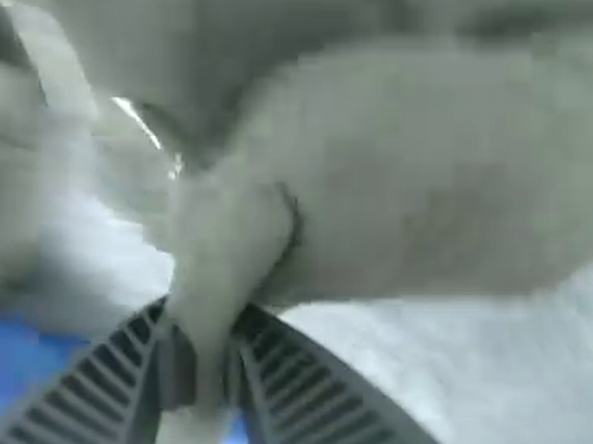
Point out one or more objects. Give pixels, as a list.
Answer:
- dark shirt [409, 172]

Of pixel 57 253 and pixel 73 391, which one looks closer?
pixel 73 391

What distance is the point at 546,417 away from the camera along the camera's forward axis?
0.204 meters

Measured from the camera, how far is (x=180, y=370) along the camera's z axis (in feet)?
0.386

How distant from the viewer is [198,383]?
0.402 feet

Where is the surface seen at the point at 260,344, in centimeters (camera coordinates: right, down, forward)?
(-0.6, 2.0, 11.9)

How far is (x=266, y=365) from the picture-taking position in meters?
0.113

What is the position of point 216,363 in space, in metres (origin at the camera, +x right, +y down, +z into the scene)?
(-0.013, 0.024, 0.122)

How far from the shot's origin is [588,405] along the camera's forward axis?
7.97 inches

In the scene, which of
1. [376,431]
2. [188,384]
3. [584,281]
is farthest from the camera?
[584,281]

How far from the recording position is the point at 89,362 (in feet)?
0.359

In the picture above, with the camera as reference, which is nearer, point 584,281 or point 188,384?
point 188,384

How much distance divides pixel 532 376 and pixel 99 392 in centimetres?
13.7

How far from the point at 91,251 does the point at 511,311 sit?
0.388ft

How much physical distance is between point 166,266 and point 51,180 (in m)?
0.042

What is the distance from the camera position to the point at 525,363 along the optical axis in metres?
0.203

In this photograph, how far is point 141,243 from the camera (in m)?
0.210
